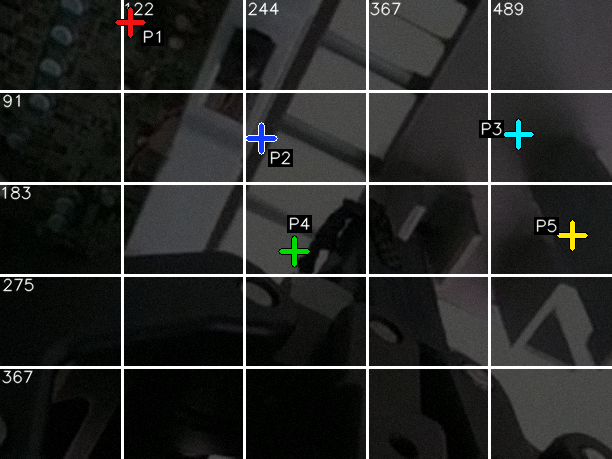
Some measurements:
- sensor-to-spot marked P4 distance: 39.7 centimeters.
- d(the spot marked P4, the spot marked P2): 6.4 centimeters.
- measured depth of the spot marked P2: 35.5 centimeters.
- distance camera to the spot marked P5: 32.3 centimeters.
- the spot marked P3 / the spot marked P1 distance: 16.3 centimeters.
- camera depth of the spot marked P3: 36.4 centimeters.
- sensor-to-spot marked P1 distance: 33.6 centimeters.
